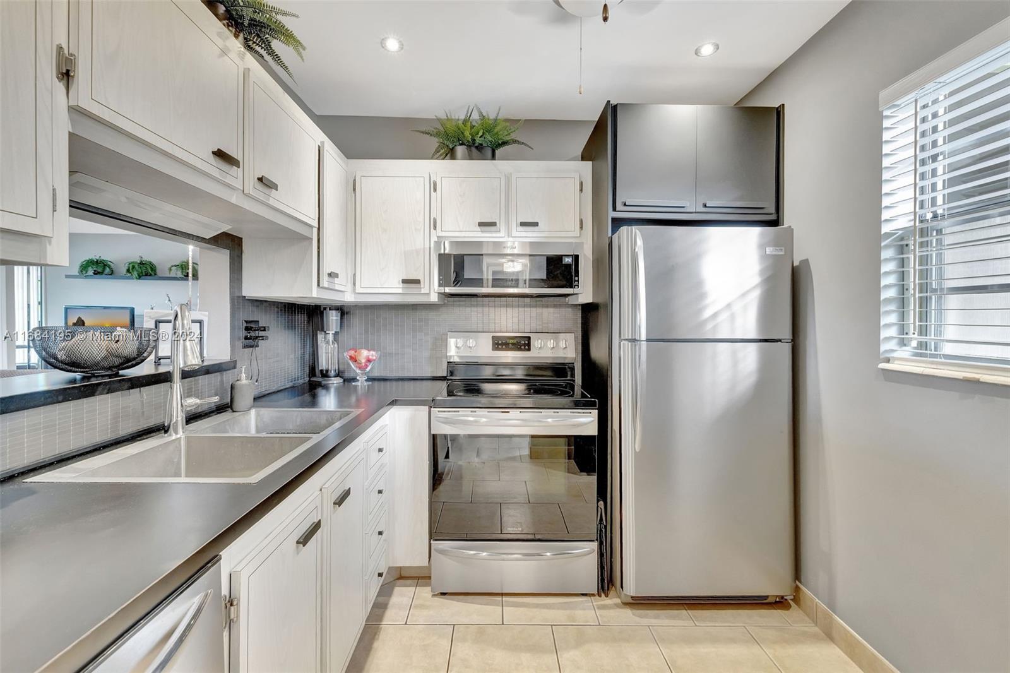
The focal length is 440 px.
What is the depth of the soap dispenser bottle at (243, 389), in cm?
184.3
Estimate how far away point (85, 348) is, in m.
1.263
